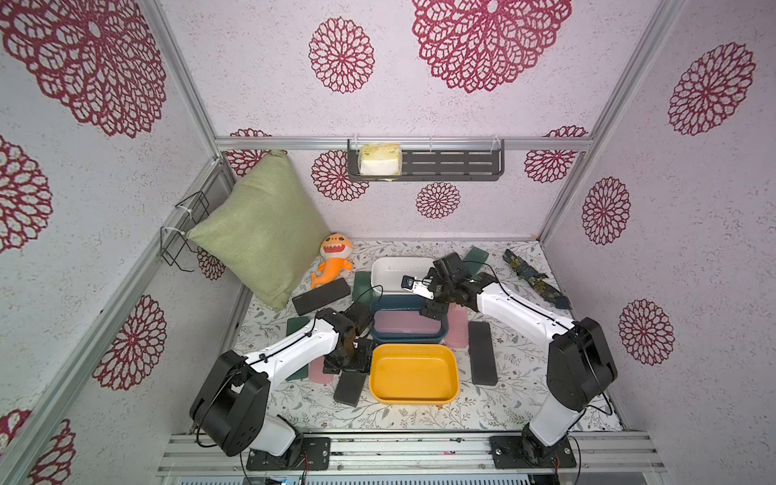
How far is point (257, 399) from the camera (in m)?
0.427
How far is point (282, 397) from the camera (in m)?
0.846
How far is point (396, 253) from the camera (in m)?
1.202
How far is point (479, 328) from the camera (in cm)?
97.4
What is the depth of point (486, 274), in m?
0.666
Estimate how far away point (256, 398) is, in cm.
42.3
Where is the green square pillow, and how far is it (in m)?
(264, 225), 0.593 m
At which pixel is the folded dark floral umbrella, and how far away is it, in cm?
(519, 265), 110.5 cm
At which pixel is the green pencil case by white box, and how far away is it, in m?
(362, 289), 1.064 m
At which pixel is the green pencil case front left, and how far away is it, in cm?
(293, 325), 98.2 cm
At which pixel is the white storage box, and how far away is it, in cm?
(386, 270), 112.6 cm
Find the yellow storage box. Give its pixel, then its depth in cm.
(429, 372), 87.8 cm
